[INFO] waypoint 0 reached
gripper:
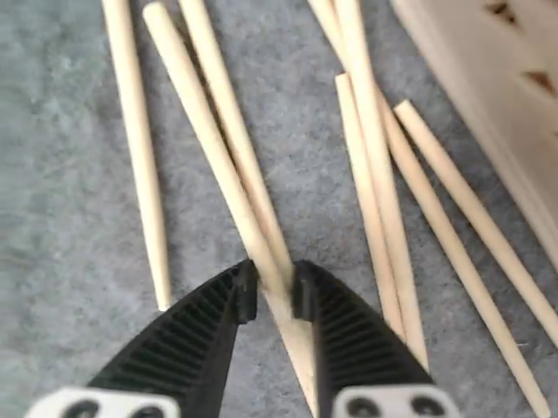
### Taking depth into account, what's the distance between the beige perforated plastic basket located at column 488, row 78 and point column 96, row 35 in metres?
0.096

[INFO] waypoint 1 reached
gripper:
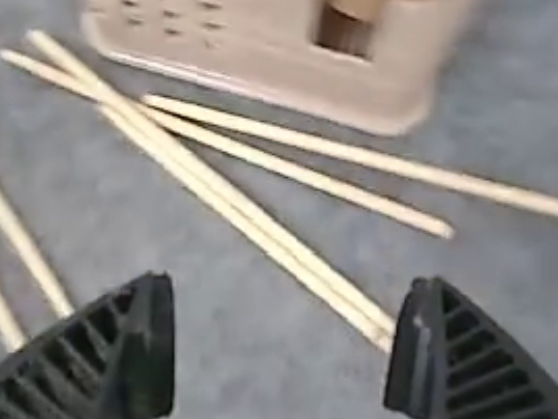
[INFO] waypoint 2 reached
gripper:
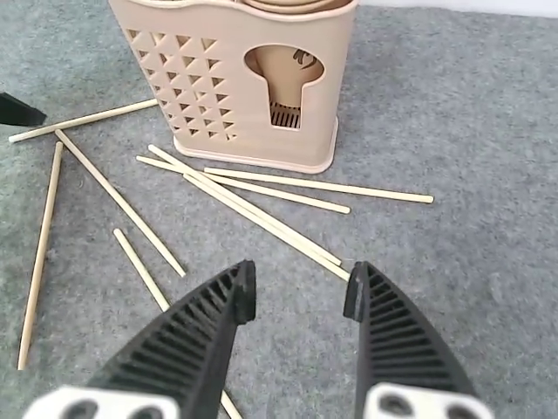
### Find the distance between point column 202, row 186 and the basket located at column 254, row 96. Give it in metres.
0.100

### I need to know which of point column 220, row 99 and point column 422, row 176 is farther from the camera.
point column 422, row 176

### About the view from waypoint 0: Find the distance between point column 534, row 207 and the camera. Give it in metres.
0.117

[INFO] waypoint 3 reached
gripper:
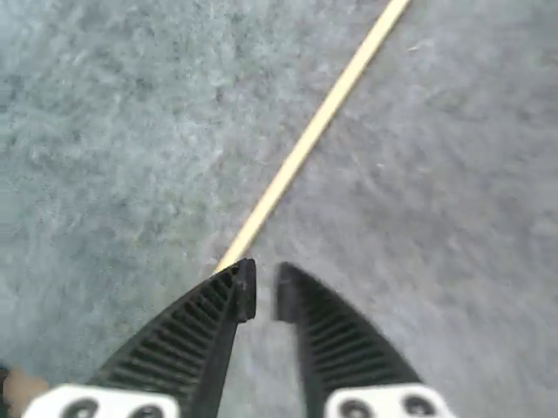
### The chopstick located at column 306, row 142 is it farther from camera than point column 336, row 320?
yes

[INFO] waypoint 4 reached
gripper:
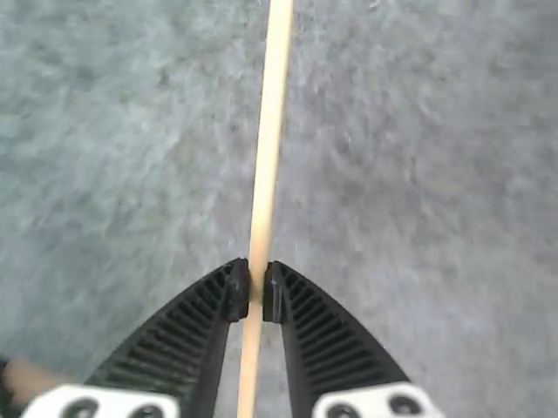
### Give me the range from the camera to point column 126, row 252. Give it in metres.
0.187

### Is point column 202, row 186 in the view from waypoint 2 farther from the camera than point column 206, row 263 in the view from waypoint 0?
yes

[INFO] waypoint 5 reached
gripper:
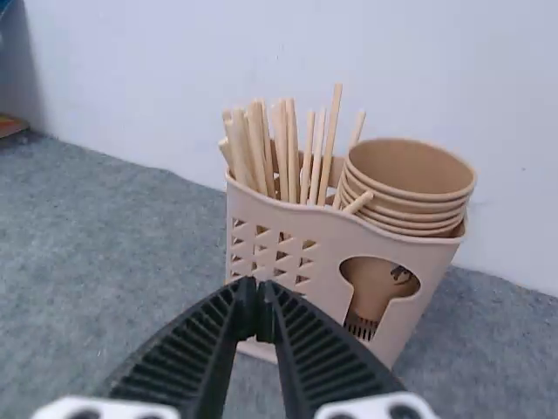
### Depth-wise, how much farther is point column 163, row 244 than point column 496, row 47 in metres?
0.051

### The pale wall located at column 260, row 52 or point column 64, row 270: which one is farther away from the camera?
pale wall located at column 260, row 52

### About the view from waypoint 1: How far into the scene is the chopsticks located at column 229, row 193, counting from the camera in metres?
0.360

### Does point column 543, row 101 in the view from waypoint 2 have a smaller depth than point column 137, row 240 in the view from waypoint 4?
no

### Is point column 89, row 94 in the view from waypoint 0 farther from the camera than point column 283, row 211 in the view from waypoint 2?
no

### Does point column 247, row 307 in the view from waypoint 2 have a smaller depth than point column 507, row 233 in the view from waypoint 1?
yes

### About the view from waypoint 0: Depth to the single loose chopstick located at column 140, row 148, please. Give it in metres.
0.101

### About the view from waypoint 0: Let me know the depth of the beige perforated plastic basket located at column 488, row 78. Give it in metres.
0.098

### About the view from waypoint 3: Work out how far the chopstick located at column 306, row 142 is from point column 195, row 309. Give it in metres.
0.092

